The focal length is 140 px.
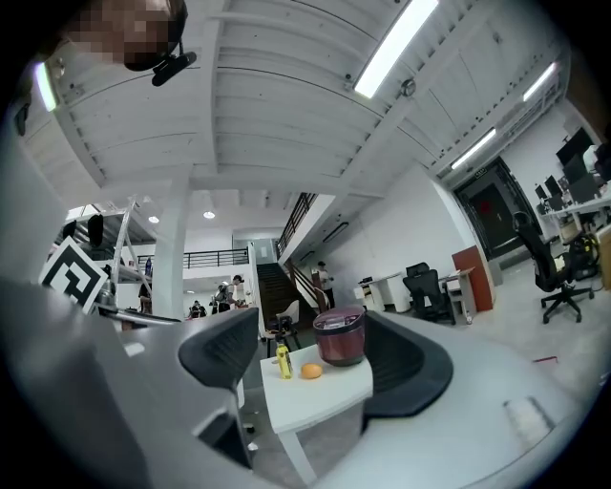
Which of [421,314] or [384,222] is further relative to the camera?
[384,222]

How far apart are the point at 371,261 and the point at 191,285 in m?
7.06

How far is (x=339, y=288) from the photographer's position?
4540 mm

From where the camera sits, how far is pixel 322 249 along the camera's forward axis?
532.5 centimetres

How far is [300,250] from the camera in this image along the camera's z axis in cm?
536.5

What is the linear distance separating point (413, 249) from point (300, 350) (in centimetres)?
270.1

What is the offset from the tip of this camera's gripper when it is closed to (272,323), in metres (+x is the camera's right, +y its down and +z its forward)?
(-0.458, 0.965, 1.495)

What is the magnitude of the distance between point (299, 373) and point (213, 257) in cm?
698.8

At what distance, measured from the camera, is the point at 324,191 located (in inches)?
91.83

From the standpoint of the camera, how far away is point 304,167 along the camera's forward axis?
206.2 centimetres

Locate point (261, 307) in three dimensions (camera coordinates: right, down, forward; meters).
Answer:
(-1.068, 1.440, 2.873)

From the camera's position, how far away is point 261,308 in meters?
2.86

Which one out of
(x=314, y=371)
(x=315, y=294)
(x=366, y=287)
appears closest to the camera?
(x=314, y=371)

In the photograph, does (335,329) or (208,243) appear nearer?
(335,329)

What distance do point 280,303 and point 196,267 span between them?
442.8cm

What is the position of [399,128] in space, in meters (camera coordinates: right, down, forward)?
(1.303, -1.644, 1.568)

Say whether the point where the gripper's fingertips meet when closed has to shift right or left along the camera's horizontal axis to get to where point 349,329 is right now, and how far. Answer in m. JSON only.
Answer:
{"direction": "right", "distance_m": 0.160}

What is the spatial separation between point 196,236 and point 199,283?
222.3 centimetres

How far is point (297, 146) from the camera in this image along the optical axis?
1.70m

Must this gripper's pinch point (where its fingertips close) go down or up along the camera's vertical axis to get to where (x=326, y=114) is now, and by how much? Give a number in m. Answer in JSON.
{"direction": "up", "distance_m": 1.530}

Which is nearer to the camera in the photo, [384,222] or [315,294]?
[384,222]

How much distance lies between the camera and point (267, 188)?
1.97m

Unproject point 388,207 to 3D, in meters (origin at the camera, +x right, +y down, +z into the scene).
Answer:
(1.713, -0.733, 2.892)

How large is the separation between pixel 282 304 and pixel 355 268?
2.44 meters

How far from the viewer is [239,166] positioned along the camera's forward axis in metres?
1.72

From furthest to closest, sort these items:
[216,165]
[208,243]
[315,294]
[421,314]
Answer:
1. [208,243]
2. [315,294]
3. [421,314]
4. [216,165]

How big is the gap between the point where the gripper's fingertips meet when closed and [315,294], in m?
3.66
